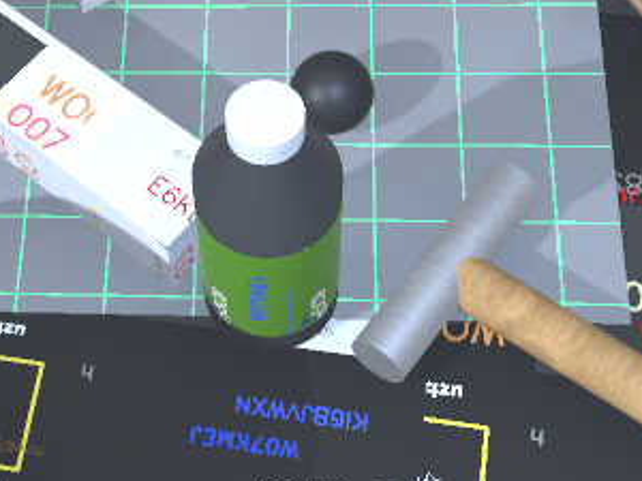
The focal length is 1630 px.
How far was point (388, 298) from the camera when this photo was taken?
0.721 meters

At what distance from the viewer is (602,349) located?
2.316ft

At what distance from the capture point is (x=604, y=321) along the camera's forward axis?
74.0 centimetres

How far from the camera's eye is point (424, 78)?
80.0 centimetres
